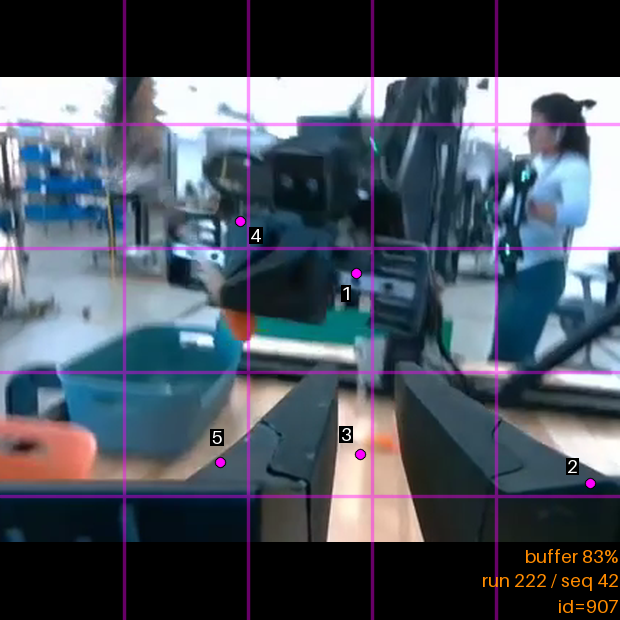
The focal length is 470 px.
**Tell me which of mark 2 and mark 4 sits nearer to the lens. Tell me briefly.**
Measured from the camera, the closer of mark 2 and mark 4 is mark 2.

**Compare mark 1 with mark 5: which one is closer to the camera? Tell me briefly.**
Of mark 5 and mark 1, the one nearer the lens is mark 5.

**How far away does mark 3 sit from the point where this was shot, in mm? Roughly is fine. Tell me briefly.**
The distance between the lens and mark 3 is 487 millimeters.

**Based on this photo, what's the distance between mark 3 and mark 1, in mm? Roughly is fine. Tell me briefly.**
The 3D distance between mark 3 and mark 1 comes to 267 millimeters.

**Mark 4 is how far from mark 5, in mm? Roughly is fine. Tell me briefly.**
Measured point to point, mark 5 and mark 4 are 246 millimeters apart.

